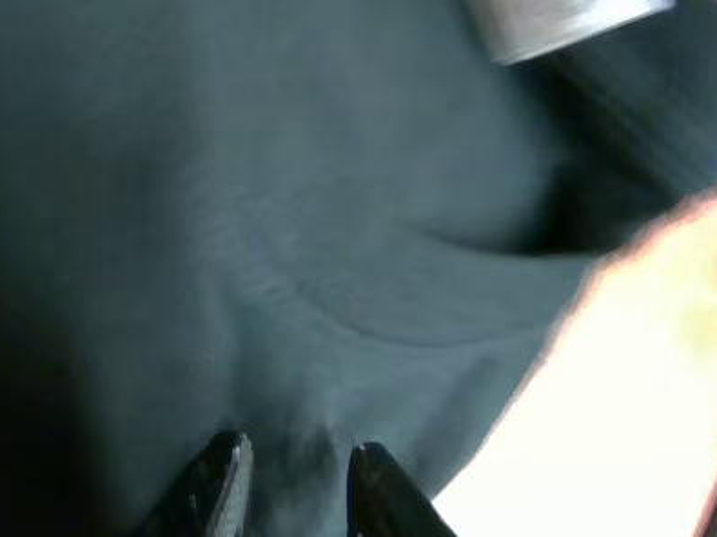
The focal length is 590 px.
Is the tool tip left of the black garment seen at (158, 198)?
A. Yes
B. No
B
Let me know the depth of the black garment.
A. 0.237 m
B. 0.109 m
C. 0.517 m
B
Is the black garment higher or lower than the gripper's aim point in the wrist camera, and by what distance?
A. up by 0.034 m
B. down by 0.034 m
A
